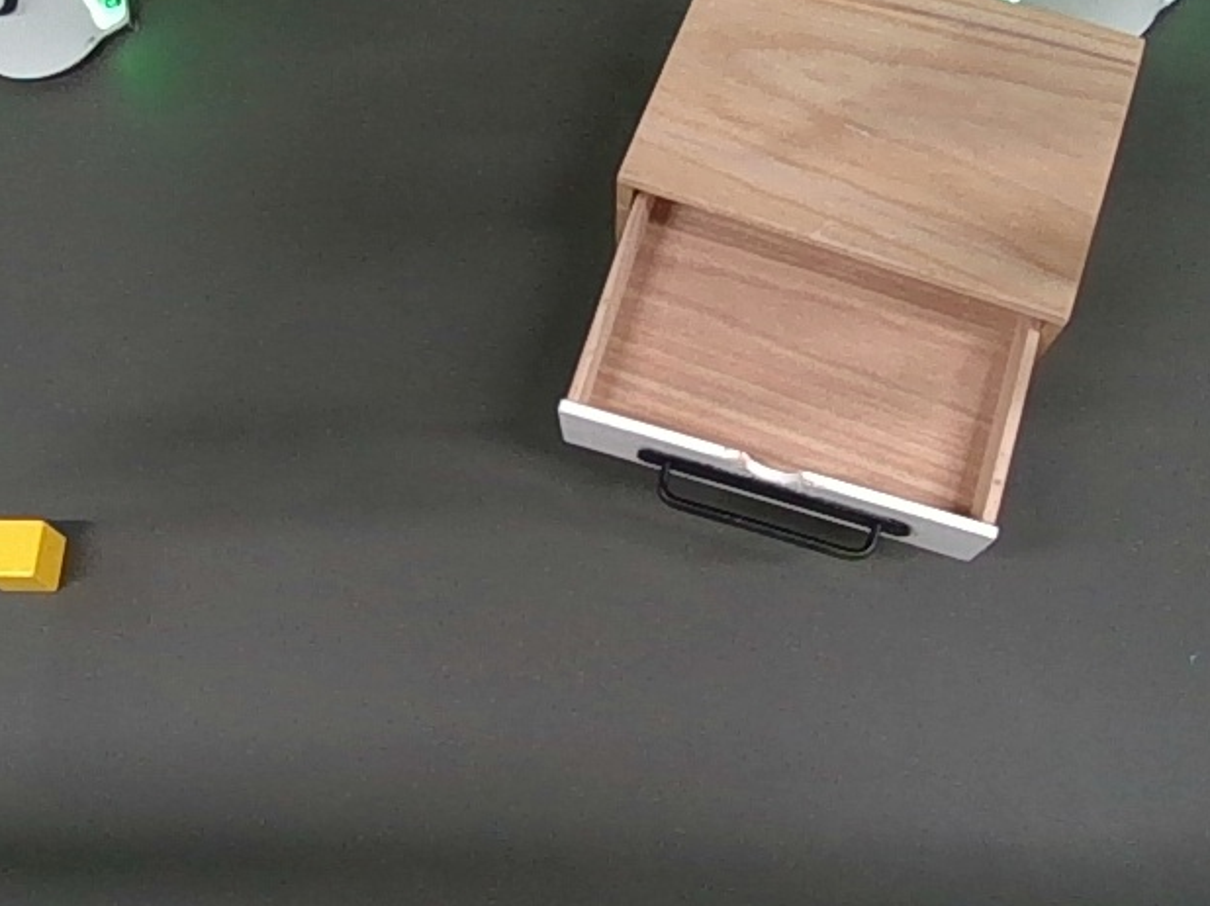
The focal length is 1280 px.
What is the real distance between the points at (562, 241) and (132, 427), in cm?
42.2
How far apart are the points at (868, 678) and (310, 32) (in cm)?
80.7
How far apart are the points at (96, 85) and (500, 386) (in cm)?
51.9
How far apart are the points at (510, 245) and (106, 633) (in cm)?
49.1
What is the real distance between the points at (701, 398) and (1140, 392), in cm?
40.8
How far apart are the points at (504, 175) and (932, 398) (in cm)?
45.6
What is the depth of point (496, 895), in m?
0.985
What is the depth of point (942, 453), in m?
0.965
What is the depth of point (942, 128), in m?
0.959
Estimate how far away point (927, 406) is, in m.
0.975
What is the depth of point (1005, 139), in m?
0.954
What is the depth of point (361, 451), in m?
1.116
